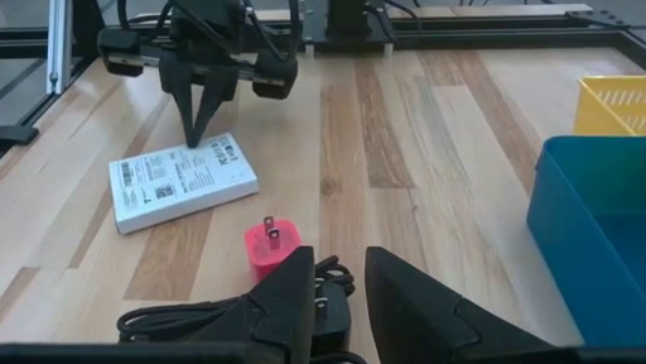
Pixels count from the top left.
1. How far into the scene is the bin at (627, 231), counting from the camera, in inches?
12.6 in
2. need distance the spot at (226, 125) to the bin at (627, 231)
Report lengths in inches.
14.4 in
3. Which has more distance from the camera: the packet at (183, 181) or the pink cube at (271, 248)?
the packet
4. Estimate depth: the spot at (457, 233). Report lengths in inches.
12.6 in
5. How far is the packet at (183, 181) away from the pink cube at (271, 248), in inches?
5.1 in
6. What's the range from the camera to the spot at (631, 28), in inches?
23.0 in
